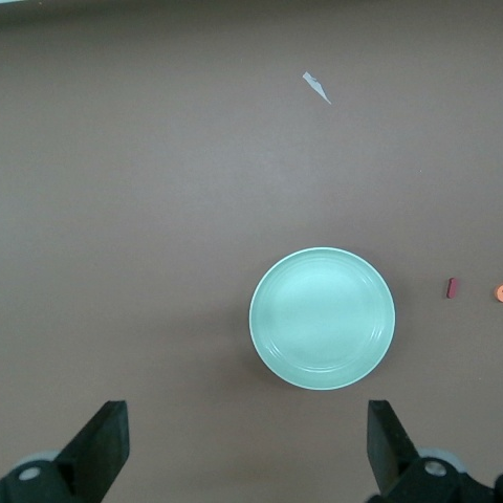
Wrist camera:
For alignment with the green plate seen at column 321, row 318, the direction of travel is right.
The approach depth from the fingertips to the green plate seen at column 321, row 318 is about 15.8 inches.
